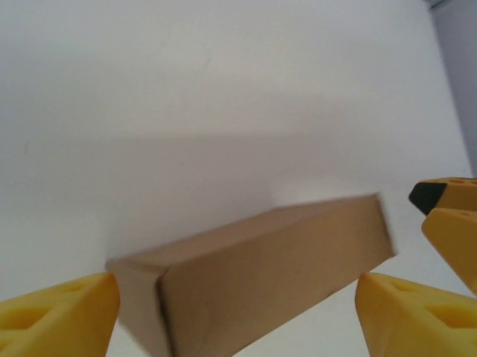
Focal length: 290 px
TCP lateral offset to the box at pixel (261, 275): right by 9mm
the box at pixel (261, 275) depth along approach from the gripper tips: 28mm
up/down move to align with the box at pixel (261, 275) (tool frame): down by 22mm
